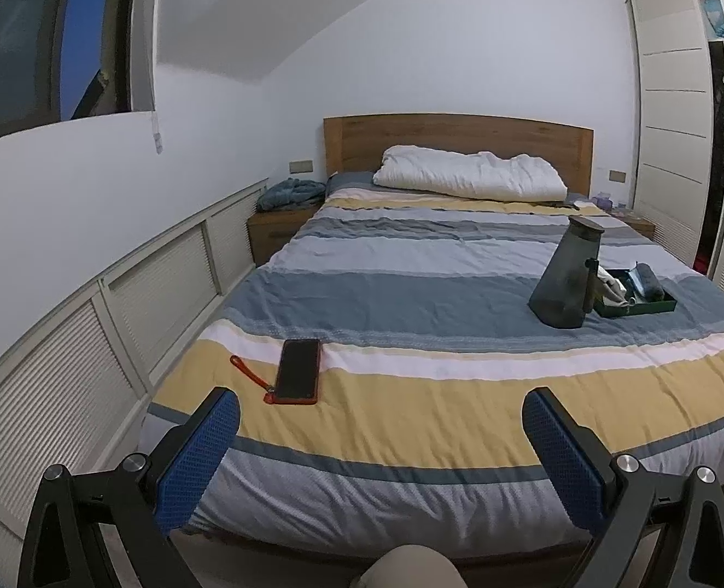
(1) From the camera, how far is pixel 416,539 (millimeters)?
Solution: 386 millimeters
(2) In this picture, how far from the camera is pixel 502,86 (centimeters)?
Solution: 162.4 centimeters
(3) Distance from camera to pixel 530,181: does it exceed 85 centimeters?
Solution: yes
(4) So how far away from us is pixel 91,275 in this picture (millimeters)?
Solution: 784 millimeters
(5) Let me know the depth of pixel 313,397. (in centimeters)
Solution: 50.7 centimeters
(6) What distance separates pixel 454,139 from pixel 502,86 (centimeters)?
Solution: 46.7 centimeters
